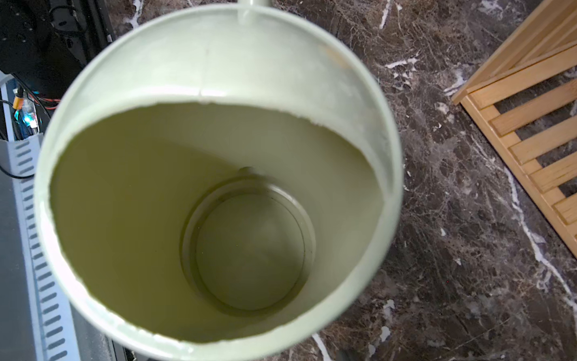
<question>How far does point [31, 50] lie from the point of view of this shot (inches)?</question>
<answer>It's roughly 8.9 inches from the lens.</answer>
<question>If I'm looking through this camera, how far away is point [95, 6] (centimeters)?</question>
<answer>It's about 36.8 centimeters away.</answer>
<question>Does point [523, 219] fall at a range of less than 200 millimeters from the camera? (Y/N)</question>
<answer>N.</answer>
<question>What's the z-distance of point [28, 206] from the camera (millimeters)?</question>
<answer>The camera is 259 millimeters from point [28, 206].</answer>
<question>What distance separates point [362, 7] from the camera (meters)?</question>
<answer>0.393 meters from the camera.</answer>
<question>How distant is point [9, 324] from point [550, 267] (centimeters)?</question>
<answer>About 52.9 centimeters, straight-line.</answer>
